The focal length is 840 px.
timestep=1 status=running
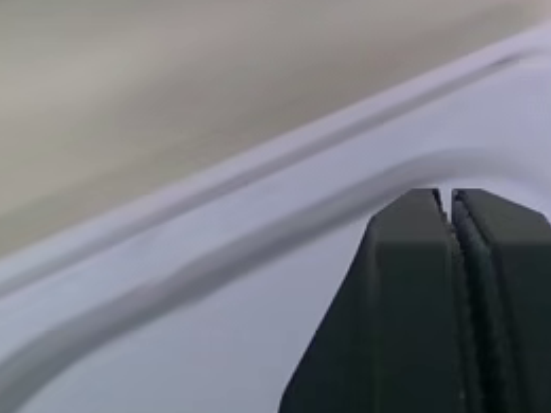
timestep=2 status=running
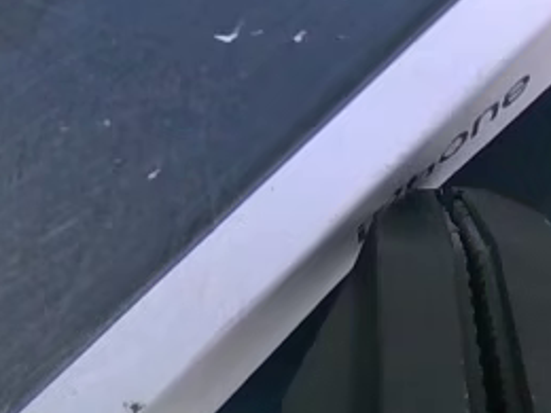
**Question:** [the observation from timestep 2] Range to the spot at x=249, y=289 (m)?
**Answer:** Around 0.083 meters.

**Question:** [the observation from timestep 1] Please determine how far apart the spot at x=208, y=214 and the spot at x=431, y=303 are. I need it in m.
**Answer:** Looks like 0.092 meters.

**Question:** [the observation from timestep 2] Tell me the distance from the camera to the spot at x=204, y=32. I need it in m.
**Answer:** The spot at x=204, y=32 sits about 0.092 meters away.

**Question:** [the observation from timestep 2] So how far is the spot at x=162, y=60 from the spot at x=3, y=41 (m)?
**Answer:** About 0.019 meters, straight-line.

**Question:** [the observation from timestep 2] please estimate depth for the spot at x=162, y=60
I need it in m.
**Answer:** That's 0.092 meters.

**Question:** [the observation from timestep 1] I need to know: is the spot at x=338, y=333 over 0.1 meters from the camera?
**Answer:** No

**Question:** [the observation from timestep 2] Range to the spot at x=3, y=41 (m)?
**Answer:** About 0.096 meters from the camera.

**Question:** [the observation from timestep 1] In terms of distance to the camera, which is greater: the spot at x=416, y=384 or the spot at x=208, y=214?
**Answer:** The more distant is the spot at x=208, y=214.

